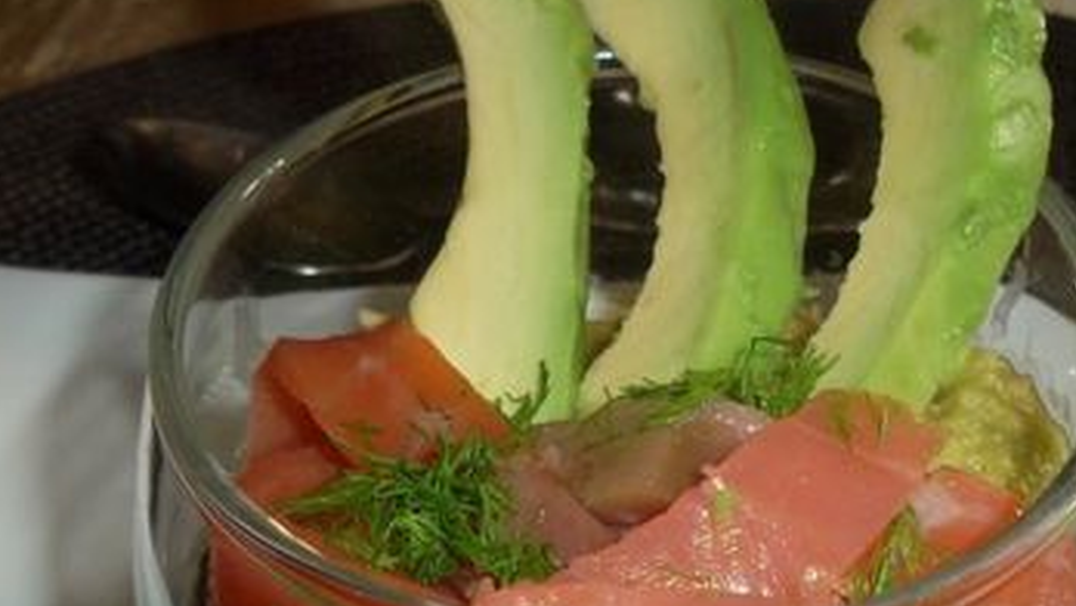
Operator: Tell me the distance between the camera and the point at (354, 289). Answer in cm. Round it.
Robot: ~32cm
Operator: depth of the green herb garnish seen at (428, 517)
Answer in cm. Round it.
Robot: ~25cm
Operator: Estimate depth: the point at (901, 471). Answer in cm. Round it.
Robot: ~25cm
